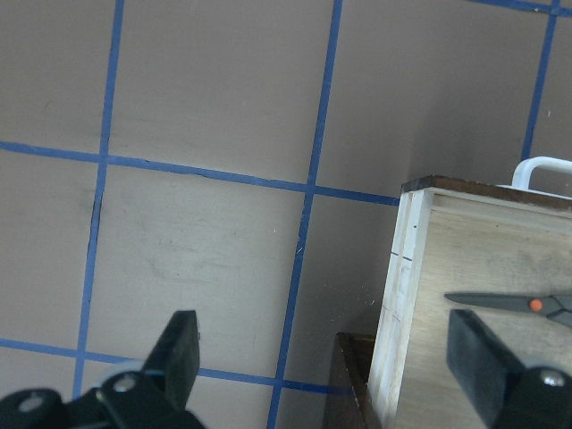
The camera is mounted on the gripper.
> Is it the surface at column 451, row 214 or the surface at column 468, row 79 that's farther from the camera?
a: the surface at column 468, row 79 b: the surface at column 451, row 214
a
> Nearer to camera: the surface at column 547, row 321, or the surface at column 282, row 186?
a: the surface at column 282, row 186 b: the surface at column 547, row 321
b
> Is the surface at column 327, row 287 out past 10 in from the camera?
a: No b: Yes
b
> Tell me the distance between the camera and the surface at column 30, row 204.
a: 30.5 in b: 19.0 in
b
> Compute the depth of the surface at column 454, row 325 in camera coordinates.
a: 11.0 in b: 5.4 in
b
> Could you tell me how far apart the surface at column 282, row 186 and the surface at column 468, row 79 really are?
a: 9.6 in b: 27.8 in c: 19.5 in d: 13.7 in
a
